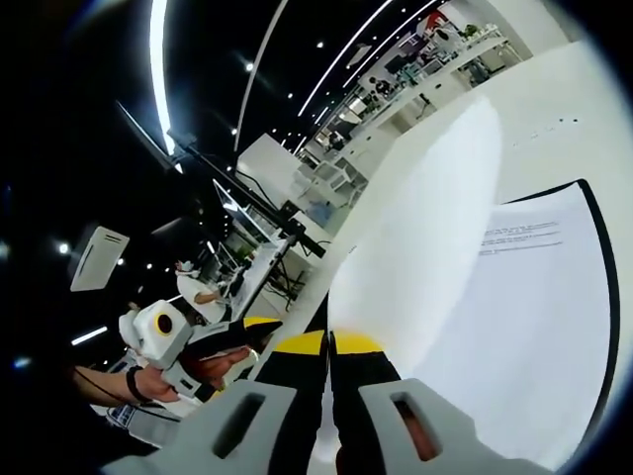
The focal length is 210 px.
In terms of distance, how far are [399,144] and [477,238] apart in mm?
770

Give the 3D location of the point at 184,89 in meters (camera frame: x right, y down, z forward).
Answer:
(-1.891, -2.064, 1.762)

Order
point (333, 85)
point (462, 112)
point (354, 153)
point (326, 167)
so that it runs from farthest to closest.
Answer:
point (333, 85) > point (326, 167) > point (354, 153) > point (462, 112)

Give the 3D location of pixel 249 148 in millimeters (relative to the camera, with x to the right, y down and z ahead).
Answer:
(-1766, -2207, 4375)

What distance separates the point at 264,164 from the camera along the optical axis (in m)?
4.342

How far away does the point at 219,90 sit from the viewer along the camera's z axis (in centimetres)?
231.8

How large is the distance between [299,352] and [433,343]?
15.6cm

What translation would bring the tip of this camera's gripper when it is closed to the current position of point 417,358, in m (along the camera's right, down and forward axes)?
(0.089, 0.054, 0.045)

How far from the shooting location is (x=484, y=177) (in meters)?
0.246

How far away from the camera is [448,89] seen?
1.350 meters

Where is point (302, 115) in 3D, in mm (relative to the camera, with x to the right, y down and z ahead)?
(-609, -3453, 4922)

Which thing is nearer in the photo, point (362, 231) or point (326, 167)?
point (362, 231)

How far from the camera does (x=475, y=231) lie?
0.688ft

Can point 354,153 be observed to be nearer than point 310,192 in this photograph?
Yes

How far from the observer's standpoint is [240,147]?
175.04 inches

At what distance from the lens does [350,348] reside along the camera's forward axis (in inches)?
3.49

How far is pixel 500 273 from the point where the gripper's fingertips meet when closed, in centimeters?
17.3

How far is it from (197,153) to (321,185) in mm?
3107

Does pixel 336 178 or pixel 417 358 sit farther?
pixel 336 178

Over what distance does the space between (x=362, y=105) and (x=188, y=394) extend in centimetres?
606.4

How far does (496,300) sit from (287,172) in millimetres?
4676

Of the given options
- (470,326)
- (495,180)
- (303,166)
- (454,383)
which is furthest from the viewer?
(303,166)

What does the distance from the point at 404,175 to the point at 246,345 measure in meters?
0.558

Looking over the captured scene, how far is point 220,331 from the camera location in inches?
8.64

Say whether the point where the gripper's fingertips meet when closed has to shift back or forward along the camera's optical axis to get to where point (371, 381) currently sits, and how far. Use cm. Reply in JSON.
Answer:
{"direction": "back", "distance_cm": 6.1}

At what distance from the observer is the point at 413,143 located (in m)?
0.665

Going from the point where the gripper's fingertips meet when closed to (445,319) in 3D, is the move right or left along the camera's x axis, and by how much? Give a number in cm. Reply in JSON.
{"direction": "right", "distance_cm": 11.9}
